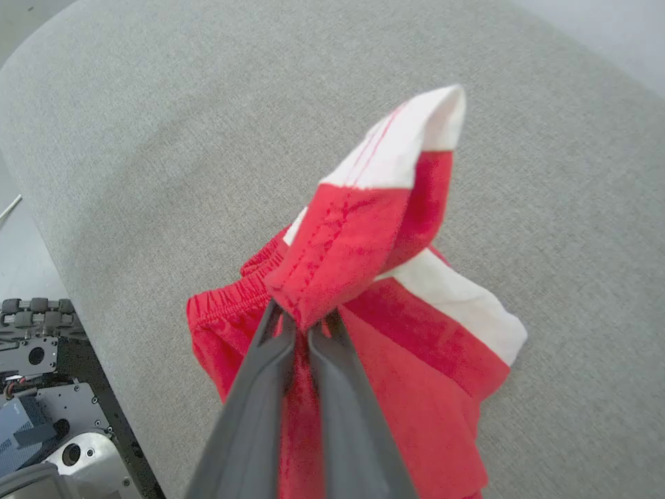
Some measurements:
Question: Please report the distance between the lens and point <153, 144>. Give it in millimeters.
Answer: Looks like 281 mm.

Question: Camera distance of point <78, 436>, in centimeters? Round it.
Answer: It's about 41 cm away.

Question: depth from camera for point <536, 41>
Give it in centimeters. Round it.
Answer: 31 cm.

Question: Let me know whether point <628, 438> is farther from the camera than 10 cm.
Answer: yes

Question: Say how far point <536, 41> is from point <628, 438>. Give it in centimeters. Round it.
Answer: The distance is about 31 cm.

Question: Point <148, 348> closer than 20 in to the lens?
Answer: yes

